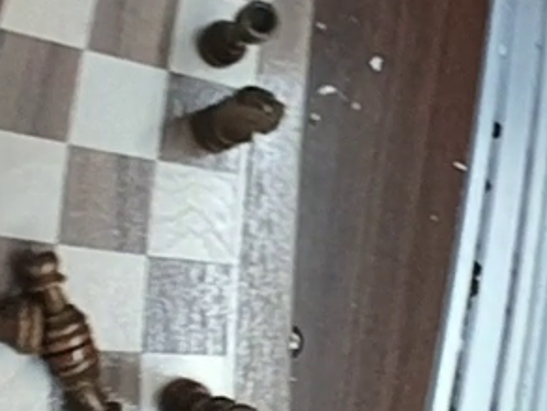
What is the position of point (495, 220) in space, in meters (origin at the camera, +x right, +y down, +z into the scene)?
(0.115, 0.009, 0.314)

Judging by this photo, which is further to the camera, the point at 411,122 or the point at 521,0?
the point at 521,0

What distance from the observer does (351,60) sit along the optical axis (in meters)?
0.278

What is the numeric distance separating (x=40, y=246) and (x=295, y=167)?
3.75 inches

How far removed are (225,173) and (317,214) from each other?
5.9cm

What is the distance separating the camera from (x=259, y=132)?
19.2cm

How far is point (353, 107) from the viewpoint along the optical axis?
276 millimetres

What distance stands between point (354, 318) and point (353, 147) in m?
0.074

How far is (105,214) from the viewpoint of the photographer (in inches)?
7.64

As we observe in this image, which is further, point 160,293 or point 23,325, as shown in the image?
point 160,293

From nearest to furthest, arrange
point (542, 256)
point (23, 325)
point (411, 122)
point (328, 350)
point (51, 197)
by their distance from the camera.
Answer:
point (23, 325) < point (51, 197) < point (328, 350) < point (411, 122) < point (542, 256)

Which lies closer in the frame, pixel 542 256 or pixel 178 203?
pixel 178 203

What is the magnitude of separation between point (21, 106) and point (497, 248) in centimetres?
23.9

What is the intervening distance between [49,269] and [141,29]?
0.084m

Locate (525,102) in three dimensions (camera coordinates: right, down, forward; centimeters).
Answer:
(14.4, -5.8, 33.7)

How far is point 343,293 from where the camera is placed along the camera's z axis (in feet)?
0.868

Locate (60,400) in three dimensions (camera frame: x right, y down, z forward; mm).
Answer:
(-66, 59, 180)

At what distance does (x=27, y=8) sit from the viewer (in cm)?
18.4

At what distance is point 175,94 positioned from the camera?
209 mm

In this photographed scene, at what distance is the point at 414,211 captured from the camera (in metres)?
0.288

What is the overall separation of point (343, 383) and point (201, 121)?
0.415ft

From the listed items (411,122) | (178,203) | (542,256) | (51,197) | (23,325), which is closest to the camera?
(23,325)

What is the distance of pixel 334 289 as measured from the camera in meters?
0.262
